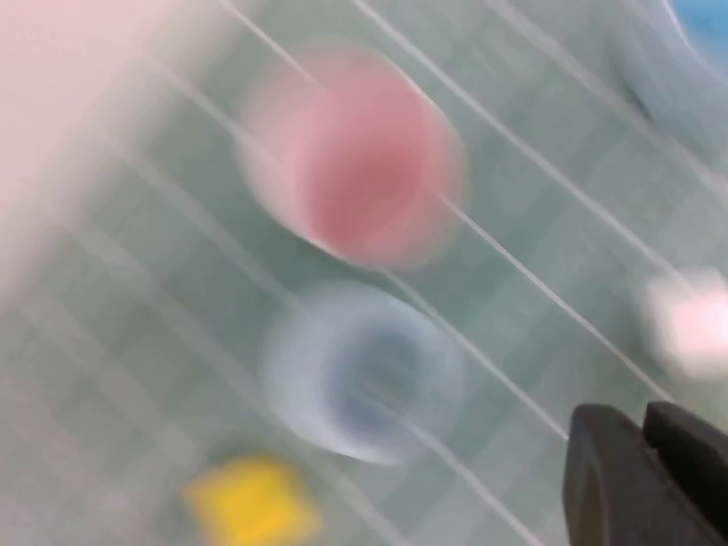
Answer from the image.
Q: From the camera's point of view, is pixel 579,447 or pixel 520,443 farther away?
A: pixel 520,443
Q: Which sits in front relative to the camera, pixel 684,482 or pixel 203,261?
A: pixel 684,482
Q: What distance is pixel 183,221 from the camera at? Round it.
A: 41 centimeters
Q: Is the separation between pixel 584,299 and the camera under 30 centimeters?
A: no
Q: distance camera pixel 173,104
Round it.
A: 42 centimeters
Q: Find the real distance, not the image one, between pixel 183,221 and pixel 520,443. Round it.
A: 23 centimeters
